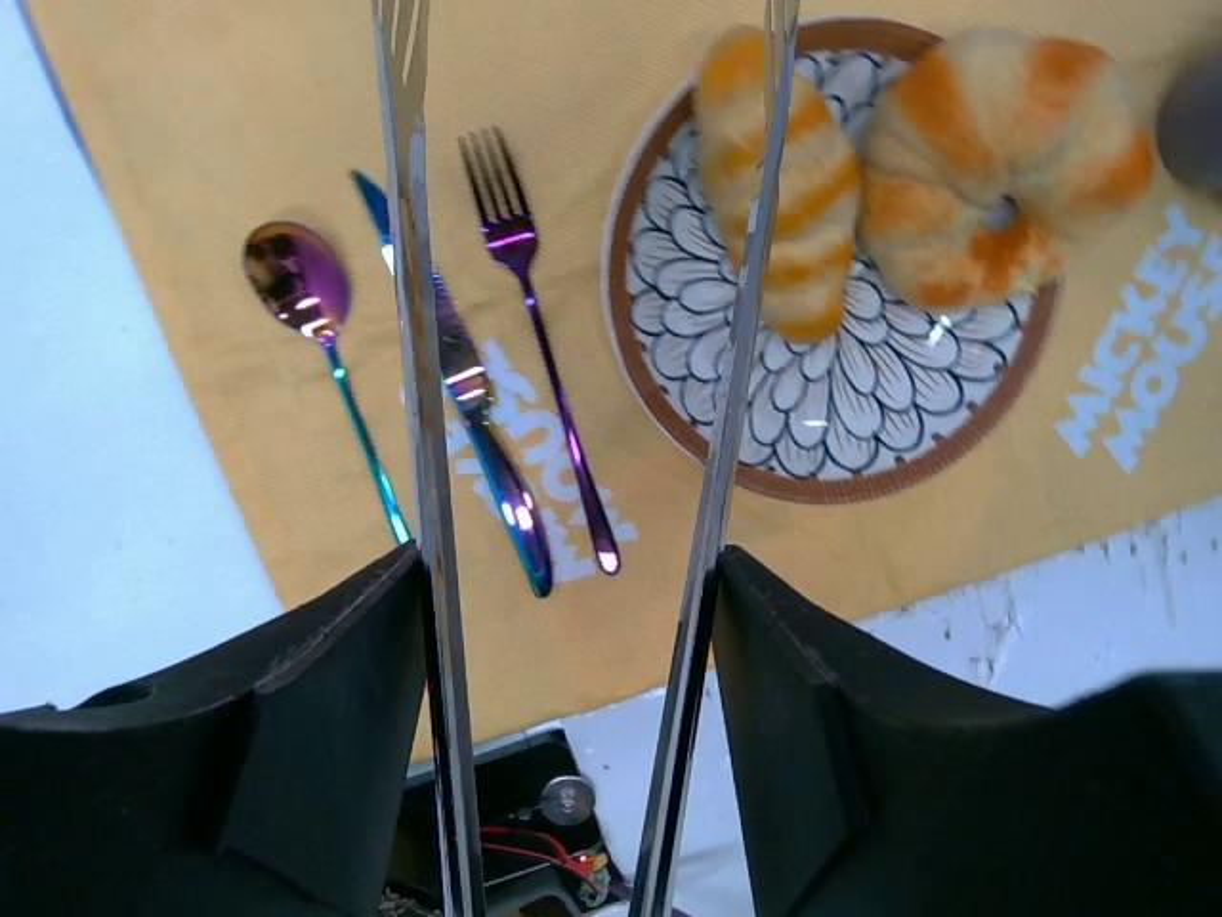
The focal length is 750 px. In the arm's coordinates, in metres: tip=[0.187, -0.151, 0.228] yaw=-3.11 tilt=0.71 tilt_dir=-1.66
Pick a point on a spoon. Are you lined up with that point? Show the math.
Spoon: at (306, 285)
Spot straight below the gripper: (544, 426)
Gap right in the image ≈ -0.102 m
Gap up in the image ≈ 0.063 m
Image right, in the arm's axes = (cos(yaw), sin(yaw)) = (cos(-3.11), sin(-3.11)) = (-1.000, -0.032)
Image up, in the arm's axes = (-sin(yaw), cos(yaw)) = (0.032, -1.000)
Move = gap right × image right + gap up × image up = -0.102 × (-1.000, -0.032) + 0.063 × (0.032, -1.000) = (0.104, -0.060) m
Target = tip + move = (0.187, -0.151) + (0.104, -0.060) = (0.291, -0.211) m
Distance to move = √(0.104² + (-0.060)²) = 0.120 m
Lined up (within 0.02 m)? 0.120 ≥ 0.02, so no
